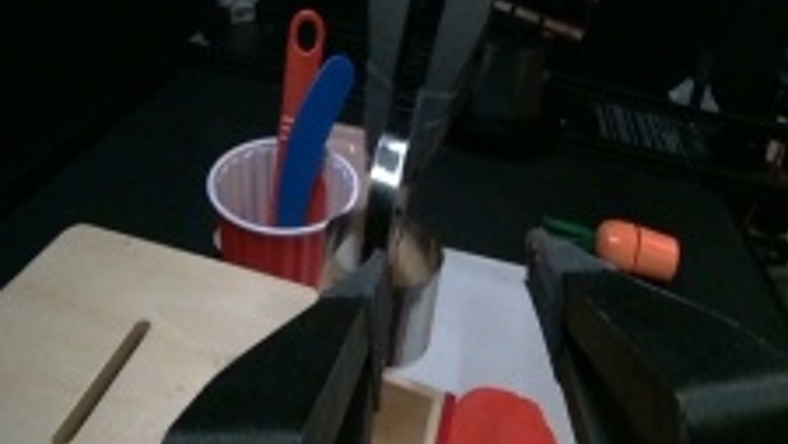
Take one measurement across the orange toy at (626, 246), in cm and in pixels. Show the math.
Actual span ≈ 7.9 cm
Endpoints: (598, 238), (678, 261)
Span in the image = sqrt((678 - 598)^2 + (261 - 238)^2) = 83 px
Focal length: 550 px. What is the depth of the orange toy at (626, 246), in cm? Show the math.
Depth = focal length * actual span / span in the image = 550 * 7.9 / 83 = 52.3 cm
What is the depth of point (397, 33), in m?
0.226
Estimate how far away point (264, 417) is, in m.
0.076
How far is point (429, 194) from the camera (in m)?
0.588
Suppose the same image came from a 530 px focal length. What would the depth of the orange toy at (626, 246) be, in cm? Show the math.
Depth = focal length * actual span / span in the image = 530 * 7.9 / 83 = 50.4 cm
